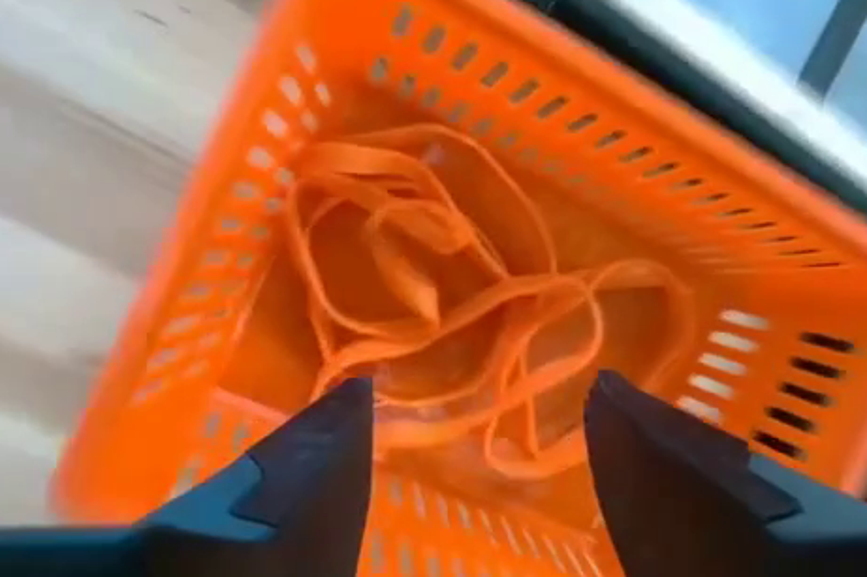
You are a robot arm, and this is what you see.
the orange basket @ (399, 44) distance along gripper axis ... 1.6 in
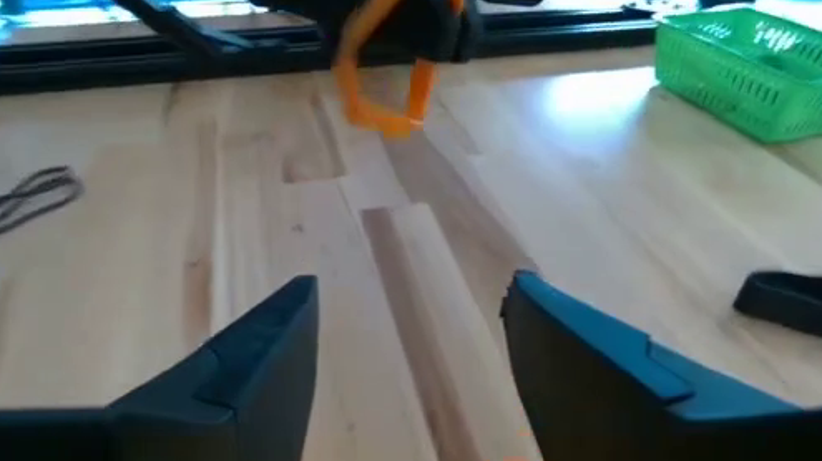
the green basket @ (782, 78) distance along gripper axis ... 11.1 in
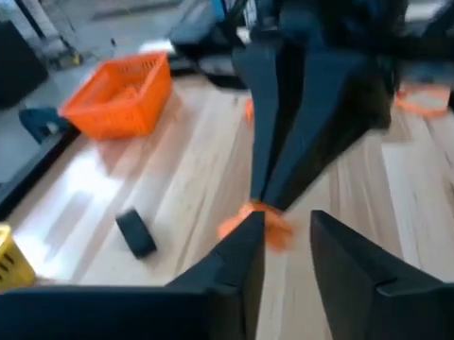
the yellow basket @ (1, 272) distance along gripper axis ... 4.0 in
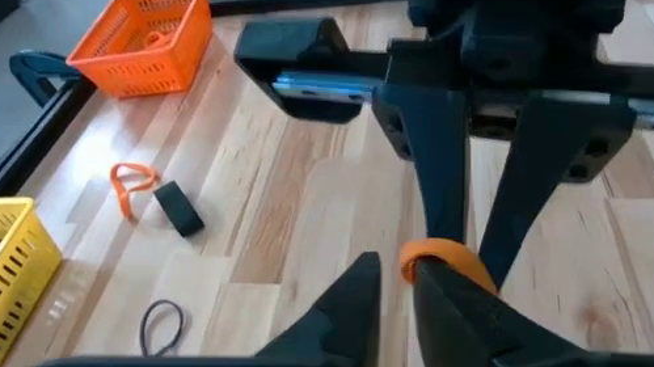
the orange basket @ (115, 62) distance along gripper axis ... 13.1 in
